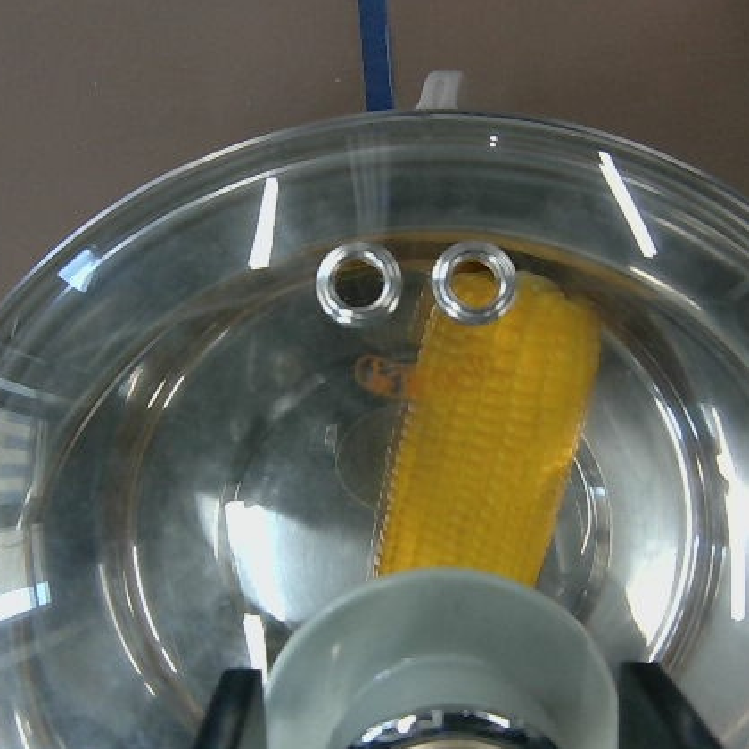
You're trying to reach the lid @ (148,480). Move left or right?
A) right B) left
B)

In gripper-forward terms, how far away is the lid @ (148,480) from the tips?
A) 4 inches B) 2 inches C) 8 inches
A)

Camera frame question: should the TCP go up or down to point at the lid @ (148,480)?
A) up B) down
A)

